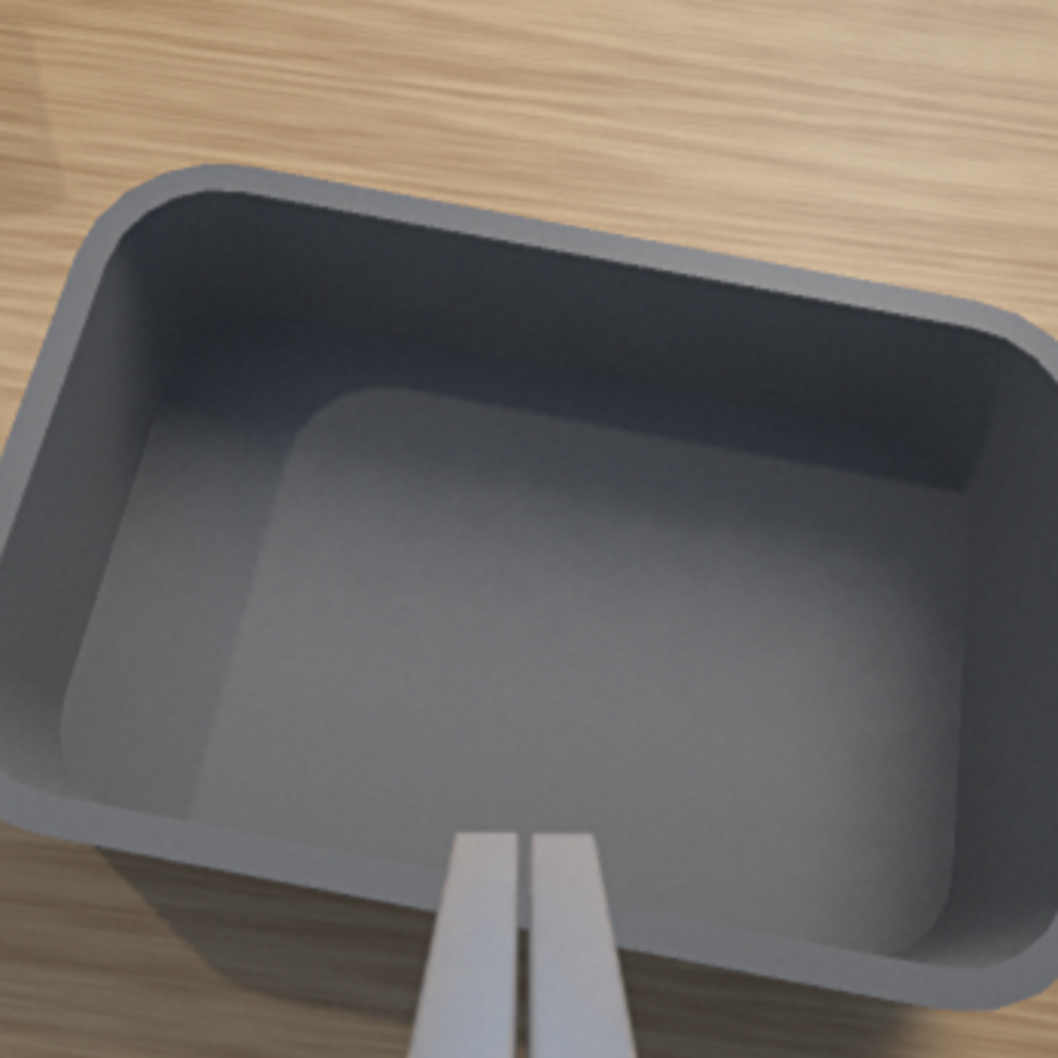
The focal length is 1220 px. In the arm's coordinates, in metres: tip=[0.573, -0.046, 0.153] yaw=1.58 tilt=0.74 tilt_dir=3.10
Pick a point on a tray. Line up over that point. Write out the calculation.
Tray: pixel (551, 582)
Going straight down, the gripper lands at: (492, 928)
Offset right in the picture ≈ 0.009 m
Offset up in the picture ≈ 0.058 m
Picture right, in the arm's axes = (cos(yaw), sin(yaw)) = (cos(1.58), sin(1.58)) = (-0.009, 1.000)
Picture up, in the arm's axes = (-sin(yaw), cos(yaw)) = (-1.000, -0.009)
Move = offset right × picture right + offset up × picture up = 0.009 × (-0.009, 1.000) + 0.058 × (-1.000, -0.009) = (-0.058, 0.008) m
Target = tip + move = (0.573, -0.046) + (-0.058, 0.008) = (0.515, -0.038) m
Length of the move = √((-0.058)² + 0.008²) = 0.059 m
Lined up to begin with (within 0.02 m)? 0.059 ≥ 0.02, so no
